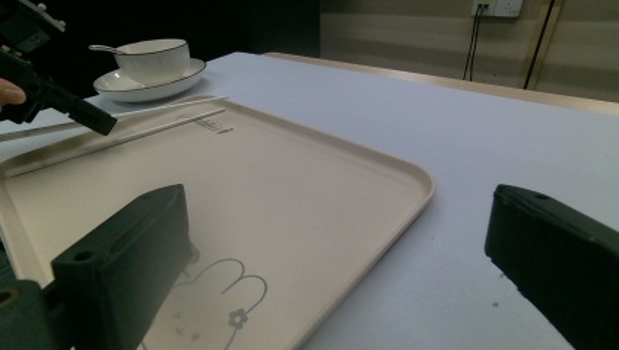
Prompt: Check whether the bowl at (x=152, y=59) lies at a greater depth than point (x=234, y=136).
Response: Yes

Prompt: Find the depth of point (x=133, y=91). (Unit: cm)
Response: Approximately 45.1cm.

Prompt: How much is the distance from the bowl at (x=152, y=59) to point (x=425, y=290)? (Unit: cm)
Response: About 47.6cm apart.

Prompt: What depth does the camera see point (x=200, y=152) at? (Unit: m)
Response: That's 0.339m.

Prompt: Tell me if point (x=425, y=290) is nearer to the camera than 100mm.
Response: No

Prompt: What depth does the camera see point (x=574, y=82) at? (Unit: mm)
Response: It's 1205mm away.

